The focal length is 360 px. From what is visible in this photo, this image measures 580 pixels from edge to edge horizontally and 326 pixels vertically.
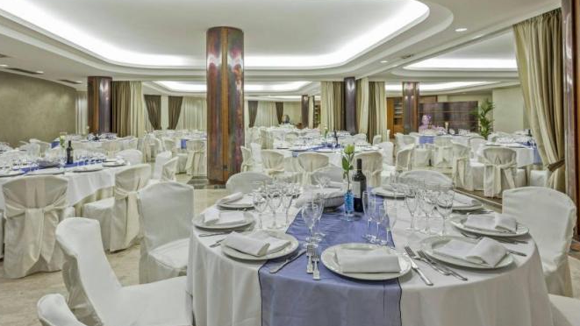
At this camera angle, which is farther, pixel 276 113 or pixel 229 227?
pixel 276 113

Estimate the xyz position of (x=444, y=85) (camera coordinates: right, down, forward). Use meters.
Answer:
(7.68, -3.89, 18.26)

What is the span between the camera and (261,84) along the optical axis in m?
18.0

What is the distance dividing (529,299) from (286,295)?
3.04 ft

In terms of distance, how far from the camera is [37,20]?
6538mm

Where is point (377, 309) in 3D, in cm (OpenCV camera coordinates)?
(28, 46, 118)

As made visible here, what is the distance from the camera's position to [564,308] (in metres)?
1.72

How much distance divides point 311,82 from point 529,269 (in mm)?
15164

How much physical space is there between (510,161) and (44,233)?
21.1 ft

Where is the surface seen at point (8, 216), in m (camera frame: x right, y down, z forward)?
(-2.45, 0.47, 3.09)

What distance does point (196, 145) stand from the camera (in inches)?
367

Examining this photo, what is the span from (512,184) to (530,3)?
8.92 ft

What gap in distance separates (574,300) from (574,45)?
3425 mm

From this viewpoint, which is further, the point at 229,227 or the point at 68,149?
the point at 68,149

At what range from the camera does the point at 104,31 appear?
7601 millimetres

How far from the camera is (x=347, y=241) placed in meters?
1.68

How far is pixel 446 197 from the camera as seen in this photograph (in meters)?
1.79

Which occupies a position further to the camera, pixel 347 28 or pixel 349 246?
pixel 347 28

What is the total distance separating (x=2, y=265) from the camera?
11.3 feet

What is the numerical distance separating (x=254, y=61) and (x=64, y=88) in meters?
8.64

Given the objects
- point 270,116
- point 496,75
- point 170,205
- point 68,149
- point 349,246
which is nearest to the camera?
point 349,246

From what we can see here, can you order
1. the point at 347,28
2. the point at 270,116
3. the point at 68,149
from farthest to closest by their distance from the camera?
the point at 270,116 → the point at 347,28 → the point at 68,149

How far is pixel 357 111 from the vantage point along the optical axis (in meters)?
13.4
